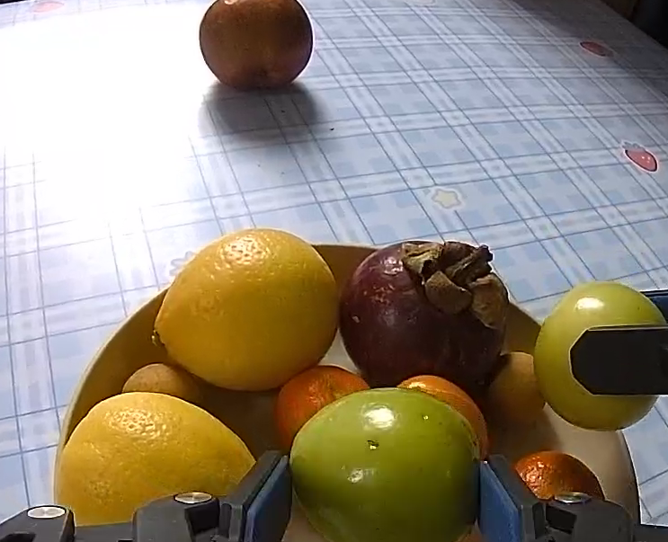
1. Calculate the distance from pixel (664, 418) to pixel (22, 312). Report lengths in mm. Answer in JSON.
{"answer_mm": 284}
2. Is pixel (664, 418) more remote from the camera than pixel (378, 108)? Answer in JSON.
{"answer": false}
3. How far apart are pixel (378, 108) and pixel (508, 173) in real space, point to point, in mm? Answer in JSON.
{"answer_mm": 90}
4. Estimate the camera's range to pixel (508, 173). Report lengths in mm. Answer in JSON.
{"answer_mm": 374}
